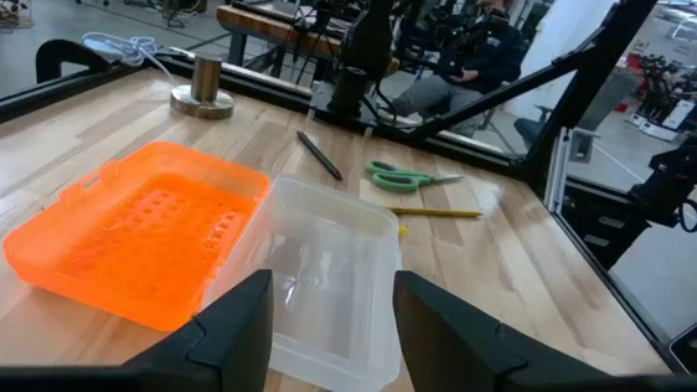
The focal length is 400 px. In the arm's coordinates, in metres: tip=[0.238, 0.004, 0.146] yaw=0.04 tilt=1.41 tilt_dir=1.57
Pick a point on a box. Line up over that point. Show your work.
Box: at (330, 280)
Spot straight below the gripper: below the picture
Error right in the picture: about 0.051 m
Error up in the picture: about 0.203 m
Picture right, in the arm's axes = (cos(yaw), sin(yaw)) = (cos(0.04), sin(0.04)) = (0.999, 0.040)
Picture up, in the arm's axes = (-sin(yaw), cos(yaw)) = (-0.040, 0.999)
Move = error right * picture right + error up * picture up = 0.051 * (0.999, 0.040) + 0.203 * (-0.040, 0.999) = (0.043, 0.205) m
Goal = tip + move = (0.238, 0.004) + (0.043, 0.205) = (0.281, 0.209) m
Length of the move = sqrt(0.043^2 + 0.205^2) = 0.209 m
Lined up before moving (within 0.02 m)? 0.209 >= 0.02, so no
